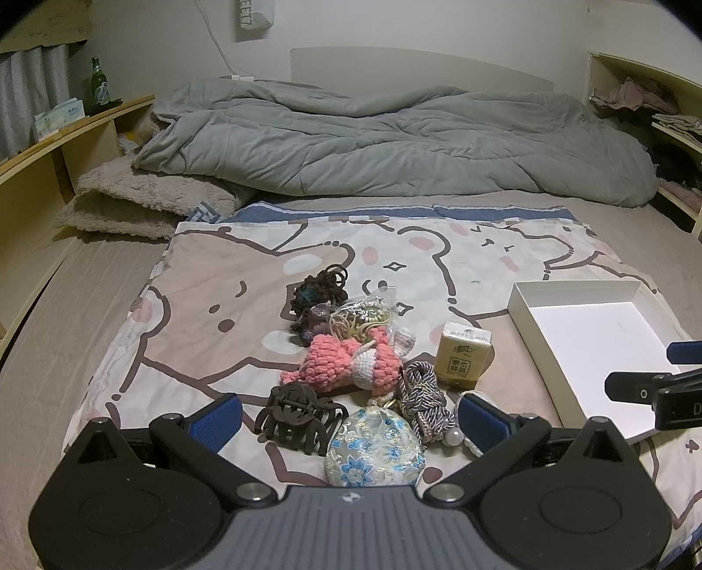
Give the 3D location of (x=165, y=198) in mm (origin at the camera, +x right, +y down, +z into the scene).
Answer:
(-408, -270, 606)

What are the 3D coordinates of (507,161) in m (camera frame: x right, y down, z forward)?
(0.453, -0.463, 0.790)

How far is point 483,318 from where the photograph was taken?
1.476 feet

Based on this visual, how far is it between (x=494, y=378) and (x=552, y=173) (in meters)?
0.812

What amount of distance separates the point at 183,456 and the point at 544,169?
1.085m

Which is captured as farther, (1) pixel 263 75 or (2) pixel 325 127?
(1) pixel 263 75

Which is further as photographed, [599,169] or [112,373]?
[599,169]

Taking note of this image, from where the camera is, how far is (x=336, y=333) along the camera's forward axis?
14.93 inches

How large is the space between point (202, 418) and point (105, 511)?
0.211 ft

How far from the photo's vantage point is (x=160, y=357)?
15.55 inches

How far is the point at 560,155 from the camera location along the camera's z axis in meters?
0.832

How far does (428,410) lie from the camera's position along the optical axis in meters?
0.316

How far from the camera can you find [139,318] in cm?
41.9

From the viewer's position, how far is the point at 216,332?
434 mm

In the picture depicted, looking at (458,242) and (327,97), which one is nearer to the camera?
(458,242)

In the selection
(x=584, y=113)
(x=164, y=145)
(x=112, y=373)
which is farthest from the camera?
(x=584, y=113)

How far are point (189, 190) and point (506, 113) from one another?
107.3cm

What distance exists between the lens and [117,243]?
2.043ft

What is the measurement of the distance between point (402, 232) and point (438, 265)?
0.111 metres

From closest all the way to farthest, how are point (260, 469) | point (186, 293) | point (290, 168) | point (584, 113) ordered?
point (260, 469)
point (186, 293)
point (290, 168)
point (584, 113)

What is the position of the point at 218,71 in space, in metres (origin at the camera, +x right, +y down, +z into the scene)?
(-0.505, -0.956, 0.907)

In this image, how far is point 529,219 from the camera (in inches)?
26.30

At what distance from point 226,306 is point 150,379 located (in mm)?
163
